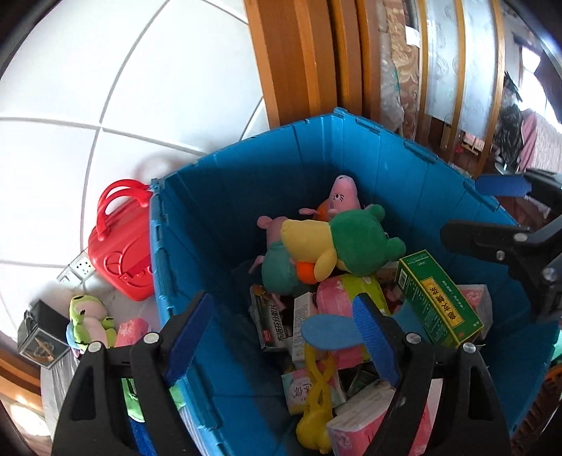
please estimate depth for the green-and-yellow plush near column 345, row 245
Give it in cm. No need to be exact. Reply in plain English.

31 cm, roughly.

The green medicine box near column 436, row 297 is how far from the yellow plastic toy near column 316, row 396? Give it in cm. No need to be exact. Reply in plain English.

Just about 19 cm.

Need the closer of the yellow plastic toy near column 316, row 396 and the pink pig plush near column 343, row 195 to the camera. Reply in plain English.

The yellow plastic toy is the nearer one.

